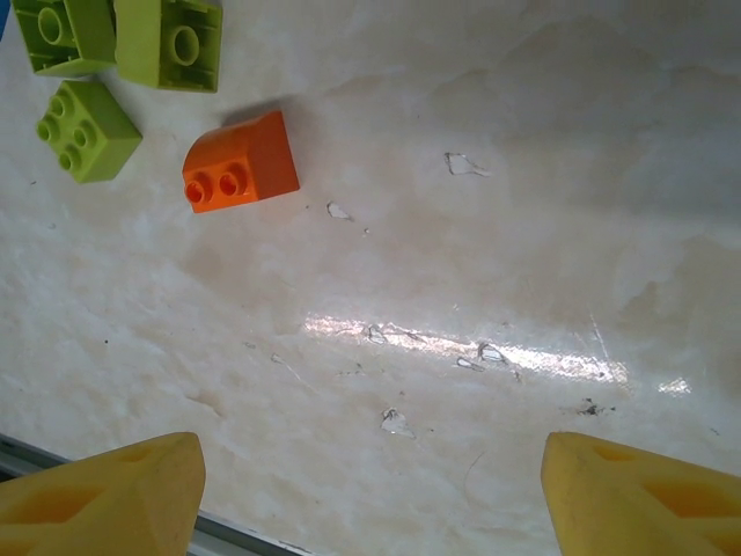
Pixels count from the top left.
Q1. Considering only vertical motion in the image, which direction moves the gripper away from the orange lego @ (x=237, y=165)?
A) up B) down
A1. B

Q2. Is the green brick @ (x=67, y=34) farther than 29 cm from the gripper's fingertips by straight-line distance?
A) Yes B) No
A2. B

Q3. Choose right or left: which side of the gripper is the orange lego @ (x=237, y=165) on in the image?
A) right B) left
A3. B

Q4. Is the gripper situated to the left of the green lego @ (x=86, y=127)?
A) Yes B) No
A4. B

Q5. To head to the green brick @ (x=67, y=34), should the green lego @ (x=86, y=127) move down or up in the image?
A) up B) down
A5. A

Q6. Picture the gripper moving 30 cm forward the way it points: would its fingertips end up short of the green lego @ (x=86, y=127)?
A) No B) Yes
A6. A

